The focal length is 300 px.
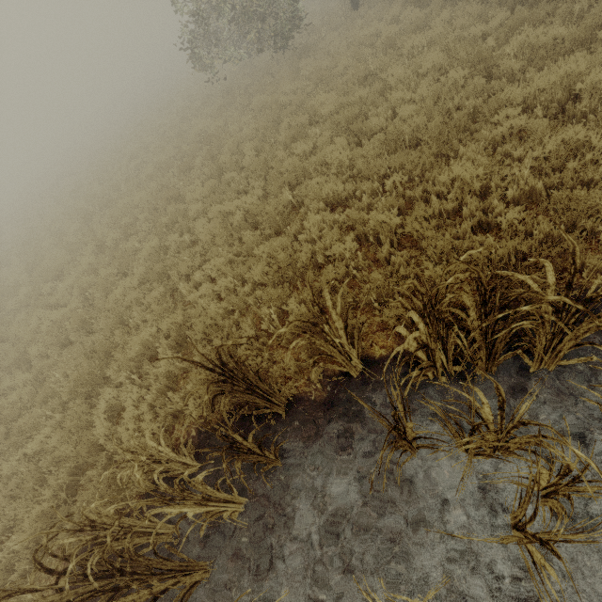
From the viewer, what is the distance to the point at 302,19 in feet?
44.7

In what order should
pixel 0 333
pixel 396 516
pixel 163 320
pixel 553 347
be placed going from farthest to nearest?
pixel 0 333 > pixel 163 320 > pixel 396 516 > pixel 553 347

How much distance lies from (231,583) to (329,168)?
730cm

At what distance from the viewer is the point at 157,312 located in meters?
6.54

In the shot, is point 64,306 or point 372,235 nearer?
point 372,235

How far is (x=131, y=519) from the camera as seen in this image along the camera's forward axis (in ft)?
11.3

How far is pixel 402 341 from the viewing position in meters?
4.13

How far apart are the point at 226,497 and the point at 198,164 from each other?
11726 mm

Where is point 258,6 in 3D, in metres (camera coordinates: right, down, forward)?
(-1.82, -12.54, 12.80)

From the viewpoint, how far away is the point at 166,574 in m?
3.09

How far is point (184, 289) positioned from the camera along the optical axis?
665 centimetres

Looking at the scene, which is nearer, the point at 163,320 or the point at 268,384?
the point at 268,384

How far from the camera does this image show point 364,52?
10.7m

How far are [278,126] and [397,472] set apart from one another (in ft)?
34.7

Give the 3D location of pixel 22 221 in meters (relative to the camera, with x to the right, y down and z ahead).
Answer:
(-20.73, -5.91, 22.38)

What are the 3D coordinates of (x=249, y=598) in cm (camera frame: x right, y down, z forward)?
(-55, 322, 326)

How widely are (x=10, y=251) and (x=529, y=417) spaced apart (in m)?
22.7

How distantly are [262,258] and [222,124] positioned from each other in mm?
9699

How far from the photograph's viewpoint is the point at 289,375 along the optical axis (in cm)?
430

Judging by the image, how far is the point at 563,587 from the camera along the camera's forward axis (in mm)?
2439

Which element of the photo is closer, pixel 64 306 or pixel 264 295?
pixel 264 295

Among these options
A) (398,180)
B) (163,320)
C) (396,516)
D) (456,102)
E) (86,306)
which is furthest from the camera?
(86,306)

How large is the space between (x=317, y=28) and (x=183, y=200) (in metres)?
12.5
